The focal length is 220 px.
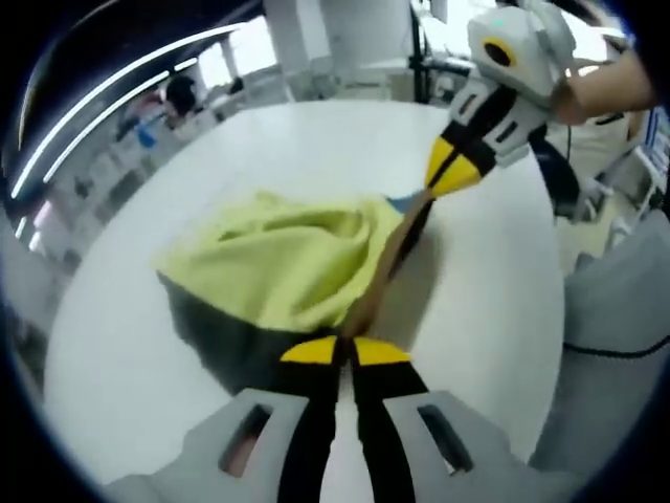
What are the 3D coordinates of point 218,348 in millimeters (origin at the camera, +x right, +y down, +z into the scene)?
(-97, 80, 139)

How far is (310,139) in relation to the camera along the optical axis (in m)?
0.454

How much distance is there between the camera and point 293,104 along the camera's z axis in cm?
74.1

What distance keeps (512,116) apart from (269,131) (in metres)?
0.600

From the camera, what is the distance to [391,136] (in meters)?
0.409

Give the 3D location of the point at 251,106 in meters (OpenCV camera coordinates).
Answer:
(-0.867, -1.315, 1.685)

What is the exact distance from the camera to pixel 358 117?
508 mm

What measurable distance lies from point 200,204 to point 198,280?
11.68 inches

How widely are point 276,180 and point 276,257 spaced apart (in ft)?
0.760

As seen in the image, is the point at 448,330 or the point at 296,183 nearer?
the point at 448,330

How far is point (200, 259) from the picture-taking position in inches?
5.85

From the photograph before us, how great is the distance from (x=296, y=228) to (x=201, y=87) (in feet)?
16.036

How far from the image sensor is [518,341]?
14.4cm

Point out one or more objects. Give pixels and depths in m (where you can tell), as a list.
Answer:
- round white table [314,136]: 0.463 m
- grey mesh chair [618,335]
- yellow-green garment [283,262]: 0.173 m

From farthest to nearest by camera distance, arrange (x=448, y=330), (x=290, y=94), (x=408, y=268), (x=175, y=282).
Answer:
(x=290, y=94) → (x=408, y=268) → (x=448, y=330) → (x=175, y=282)

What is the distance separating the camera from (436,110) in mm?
506

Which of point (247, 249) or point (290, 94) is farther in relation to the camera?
point (290, 94)

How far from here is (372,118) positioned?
0.491 meters
